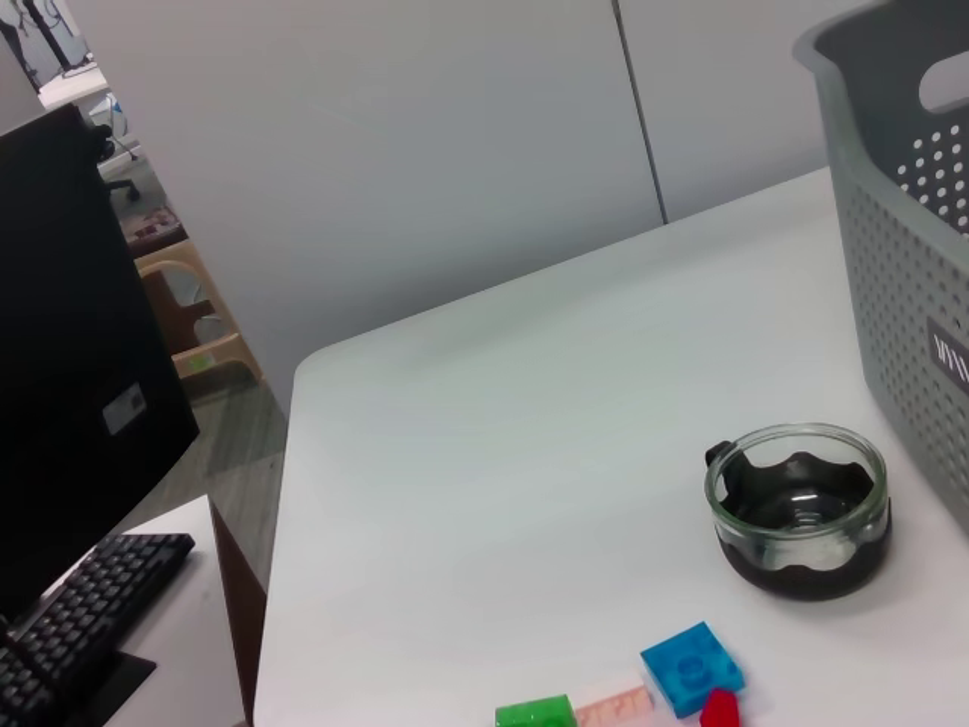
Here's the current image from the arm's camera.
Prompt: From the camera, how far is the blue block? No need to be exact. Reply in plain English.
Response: Seen from the camera, the blue block lies at a depth of 383 mm.

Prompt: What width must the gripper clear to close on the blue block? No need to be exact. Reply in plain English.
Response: A grasp on the blue block requires a jaw opening of about 32 mm.

